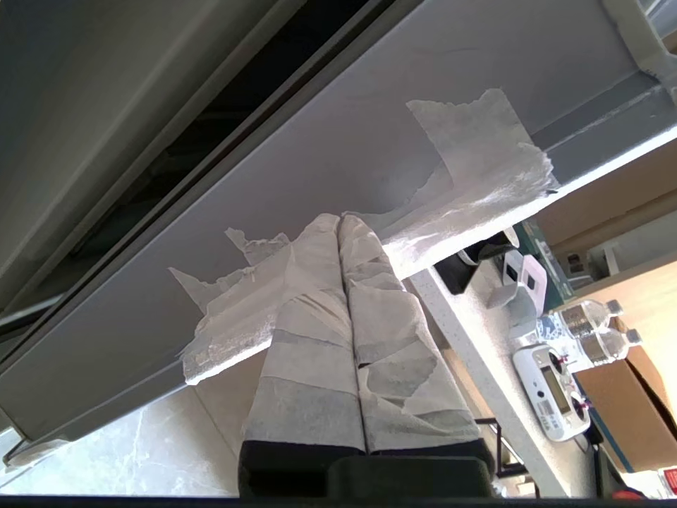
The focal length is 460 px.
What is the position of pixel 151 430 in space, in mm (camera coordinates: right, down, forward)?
(-466, 441, 1100)

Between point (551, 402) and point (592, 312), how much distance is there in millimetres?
242

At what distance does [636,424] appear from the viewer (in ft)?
3.185

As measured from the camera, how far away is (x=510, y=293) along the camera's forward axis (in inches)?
36.71

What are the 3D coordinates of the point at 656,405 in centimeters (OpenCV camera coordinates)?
(64.8, 31.0, 98.8)

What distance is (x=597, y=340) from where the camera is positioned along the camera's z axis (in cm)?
95.9

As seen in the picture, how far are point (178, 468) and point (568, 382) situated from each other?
0.899 meters

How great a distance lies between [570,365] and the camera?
895mm

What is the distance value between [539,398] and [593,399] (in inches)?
11.39

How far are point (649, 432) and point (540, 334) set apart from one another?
35.3 cm

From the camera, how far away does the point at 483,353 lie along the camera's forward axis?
76.4 cm

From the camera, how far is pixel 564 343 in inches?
36.38

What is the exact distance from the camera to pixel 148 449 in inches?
42.20

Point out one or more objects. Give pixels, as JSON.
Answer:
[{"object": "drawer", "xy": [340, 127]}]

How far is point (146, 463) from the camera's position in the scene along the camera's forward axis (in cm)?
105.3
